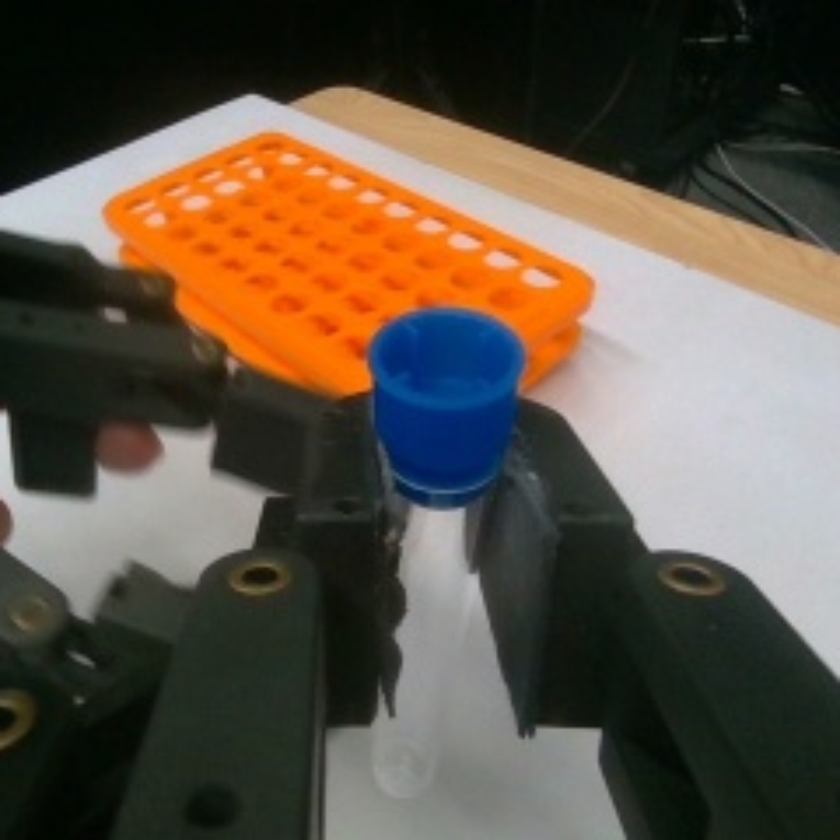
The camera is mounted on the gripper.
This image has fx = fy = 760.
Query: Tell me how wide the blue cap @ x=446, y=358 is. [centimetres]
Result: Approx. 1.4 centimetres
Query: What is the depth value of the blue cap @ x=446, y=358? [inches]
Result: Approx. 3.1 inches
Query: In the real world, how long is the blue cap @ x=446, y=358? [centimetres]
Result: Approx. 2.1 centimetres
